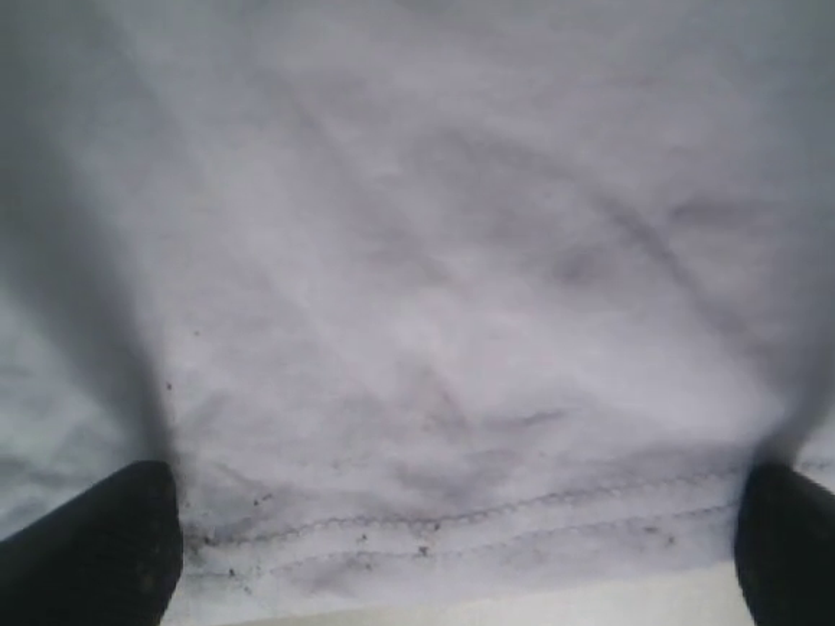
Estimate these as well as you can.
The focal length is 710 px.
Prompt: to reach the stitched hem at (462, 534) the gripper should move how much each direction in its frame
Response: 0.1 centimeters to the right, 1.0 centimeters down, 0.5 centimeters forward

